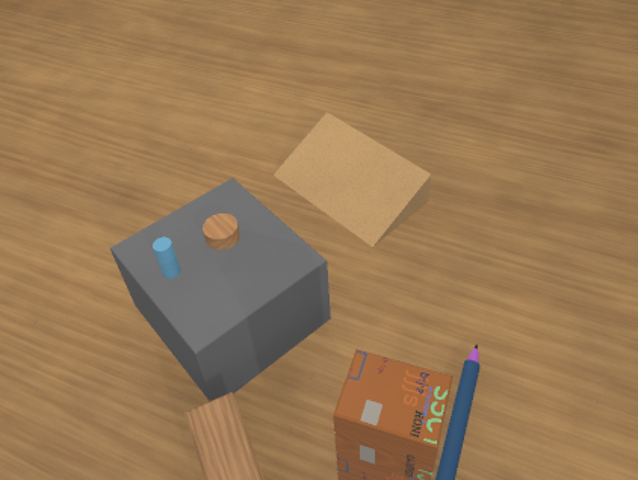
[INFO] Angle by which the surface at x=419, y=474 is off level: 90°
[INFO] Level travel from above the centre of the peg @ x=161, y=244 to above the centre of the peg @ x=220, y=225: 37 millimeters
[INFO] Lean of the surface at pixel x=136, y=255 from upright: 90°
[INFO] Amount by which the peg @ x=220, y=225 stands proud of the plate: 10 millimeters
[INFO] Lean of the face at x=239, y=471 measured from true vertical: 90°
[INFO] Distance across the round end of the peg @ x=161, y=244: 10 millimeters
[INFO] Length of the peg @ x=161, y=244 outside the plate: 24 millimeters
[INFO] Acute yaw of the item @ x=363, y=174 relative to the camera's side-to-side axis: 46°
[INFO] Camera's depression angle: 49°
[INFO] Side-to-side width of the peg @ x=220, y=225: 21 millimeters
